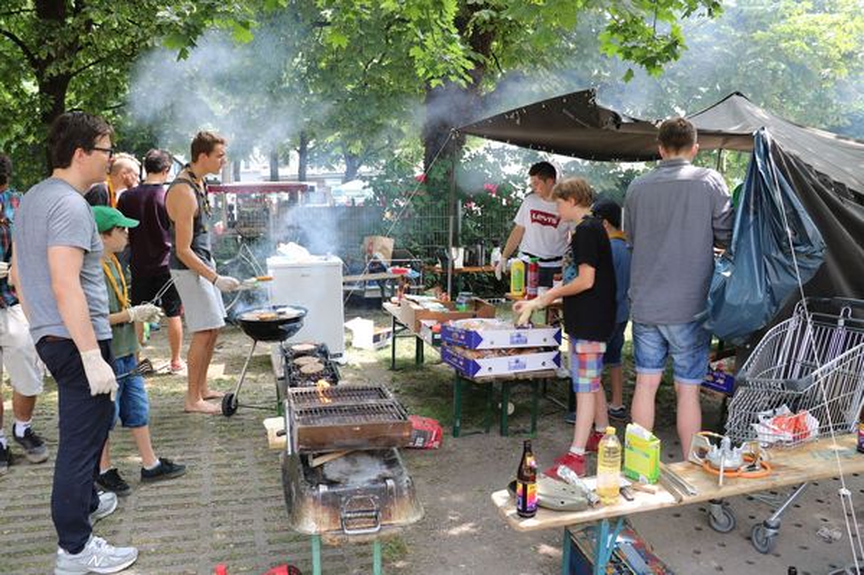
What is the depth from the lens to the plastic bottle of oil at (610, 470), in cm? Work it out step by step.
Edge pixels: (609, 425), (606, 505)
True size across the line of sight ≈ 35.5 cm
Size in the image = √((609 - 606)² + (505 - 425)²) = 80 px
Focal length ≈ 640 px
Distance = focal length · true size / size in the image = 640 · 35.5 / 80 = 284.0 cm
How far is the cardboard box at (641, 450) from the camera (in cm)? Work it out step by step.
Edge pixels: (639, 425), (637, 481)
True size across the line of sight ≈ 26.9 cm
Size in the image = √((639 - 637)² + (481 - 425)²) = 56 px
Distance = focal length · true size / size in the image = 640 · 26.9 / 56 = 307.4 cm
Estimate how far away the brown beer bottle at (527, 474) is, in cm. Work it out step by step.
Edge pixels: (526, 439), (526, 518)
True size across the line of sight ≈ 33.3 cm
Size in the image = 518 - 439 = 79 px
Distance = focal length · true size / size in the image = 640 · 33.3 / 79 = 269.8 cm
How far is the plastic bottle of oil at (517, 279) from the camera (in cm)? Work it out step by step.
Edge pixels: (517, 258), (517, 296)
True size across the line of sight ≈ 37.4 cm
Size in the image = 296 - 258 = 38 px
Distance = focal length · true size / size in the image = 640 · 37.4 / 38 = 629.9 cm
